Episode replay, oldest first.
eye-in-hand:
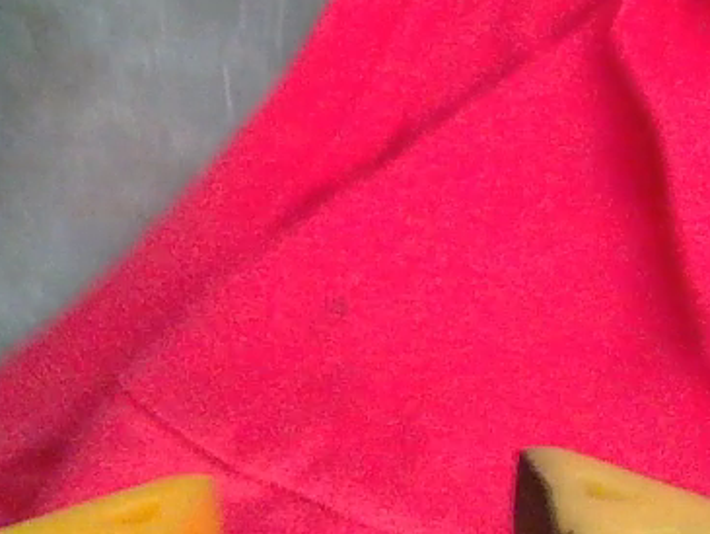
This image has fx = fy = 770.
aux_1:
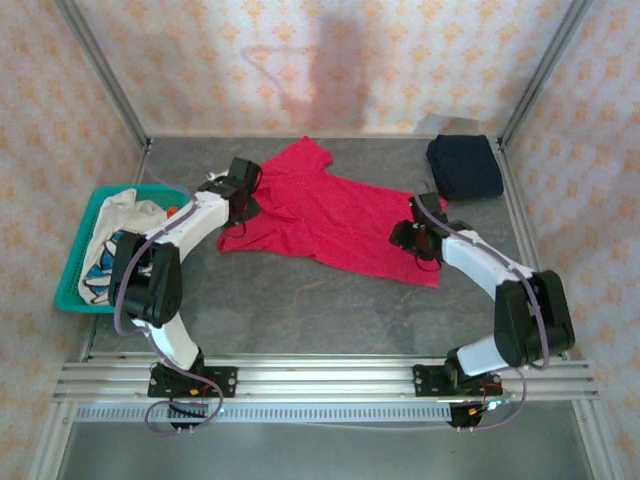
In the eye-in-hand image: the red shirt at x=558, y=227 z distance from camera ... 17.9 centimeters
